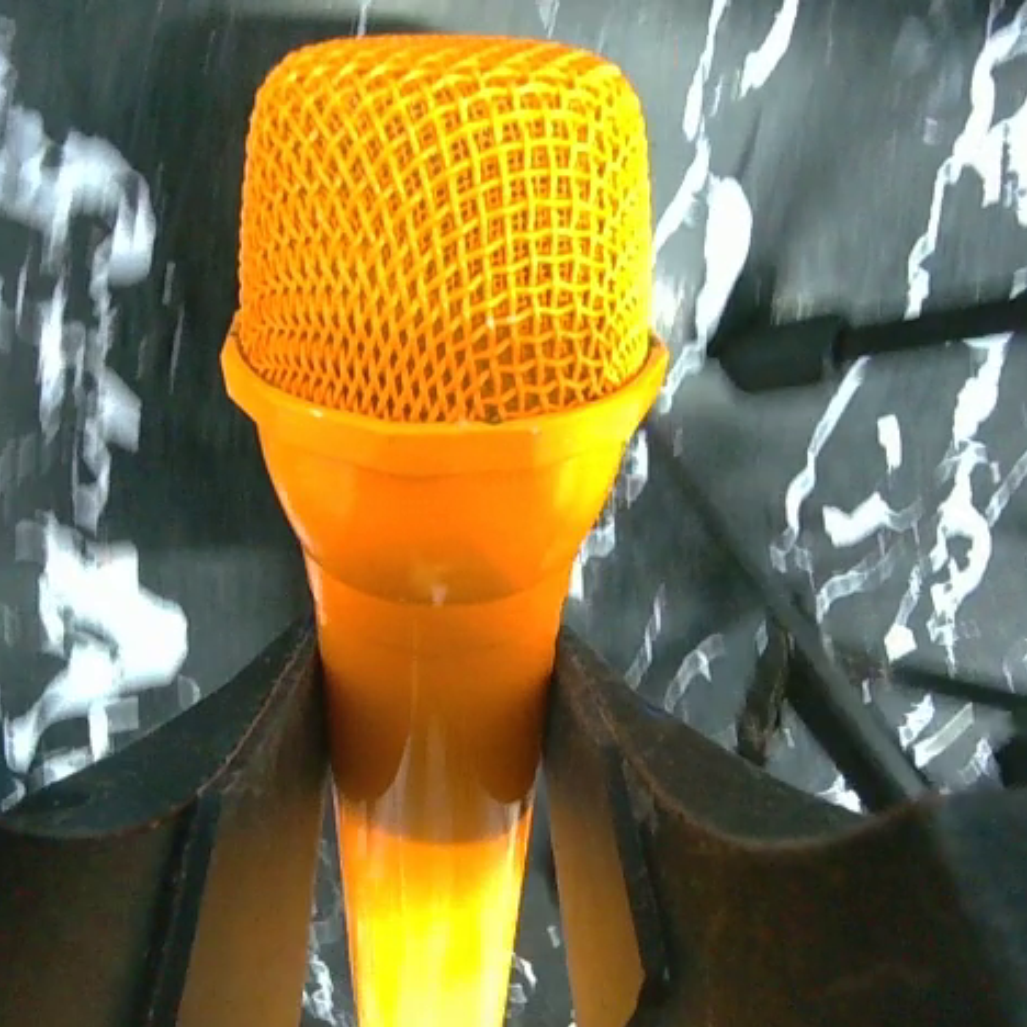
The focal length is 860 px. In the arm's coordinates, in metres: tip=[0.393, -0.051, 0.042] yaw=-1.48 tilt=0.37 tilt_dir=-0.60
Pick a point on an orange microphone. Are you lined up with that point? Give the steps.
Orange microphone: pixel (446, 363)
Going straight down, the gripper lands at: (436, 638)
Offset right in the picture ≈ -0.006 m
Offset up in the picture ≈ 0.065 m
Picture right, in the arm's axes = (cos(yaw), sin(yaw)) = (cos(-1.48), sin(-1.48)) = (0.091, -0.996)
Picture up, in the arm's axes = (-sin(yaw), cos(yaw)) = (0.996, 0.091)
Move = offset right × picture right + offset up × picture up = -0.006 × (0.091, -0.996) + 0.065 × (0.996, 0.091) = (0.064, 0.012) m
Goal = tip + move = (0.393, -0.051) + (0.064, 0.012) = (0.457, -0.039) m
Distance to move = √(0.064² + 0.012²) = 0.065 m
Lined up (within 0.02 m)? 0.065 ≥ 0.02, so no
